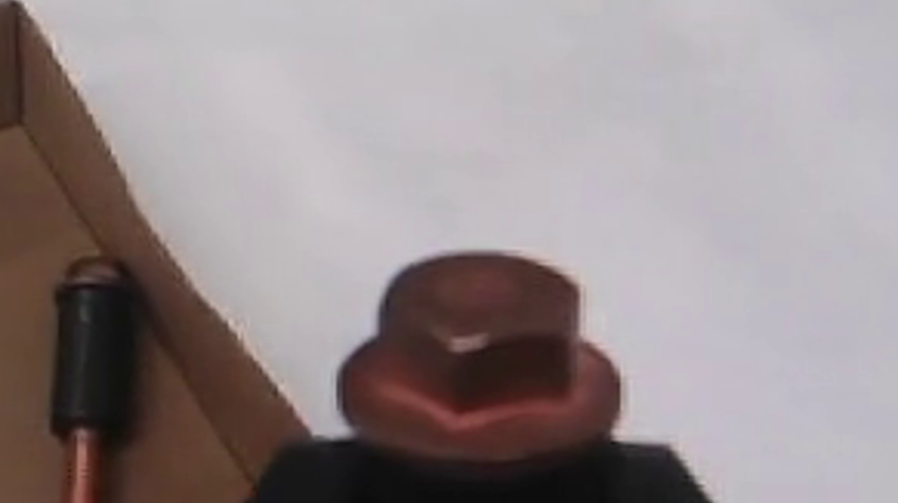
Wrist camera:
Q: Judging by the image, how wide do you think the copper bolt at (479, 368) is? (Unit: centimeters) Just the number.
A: 1.8
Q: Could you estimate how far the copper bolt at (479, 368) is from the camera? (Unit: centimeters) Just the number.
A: 10.3
